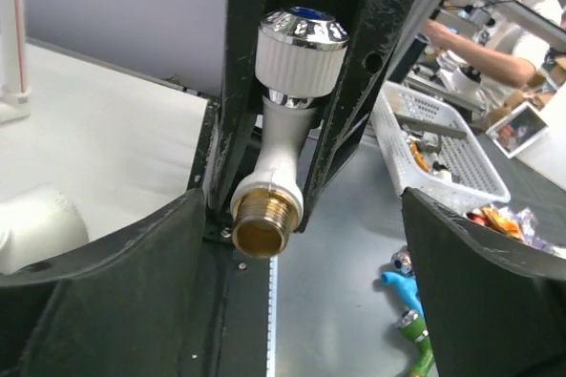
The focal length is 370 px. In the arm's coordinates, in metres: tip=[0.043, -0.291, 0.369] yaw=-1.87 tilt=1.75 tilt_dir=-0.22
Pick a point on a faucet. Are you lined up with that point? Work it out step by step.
Faucet: pixel (282, 136)
Spot straight below the gripper: (304, 196)
Offset right in the image ≈ -0.012 m
Offset up in the image ≈ 0.032 m
Image right, in the arm's axes = (cos(yaw), sin(yaw)) = (cos(-1.87), sin(-1.87)) = (-0.295, -0.956)
Image up, in the arm's axes = (-sin(yaw), cos(yaw)) = (0.956, -0.295)
Move = offset right · image right + offset up · image up = -0.012 · (-0.295, -0.956) + 0.032 · (0.956, -0.295) = (0.034, 0.002) m
New position = tip + move = (0.043, -0.291) + (0.034, 0.002) = (0.077, -0.289) m
Distance to move = √(0.034² + 0.002²) = 0.034 m
Lined up (within 0.02 m)? 0.034 ≥ 0.02, so no
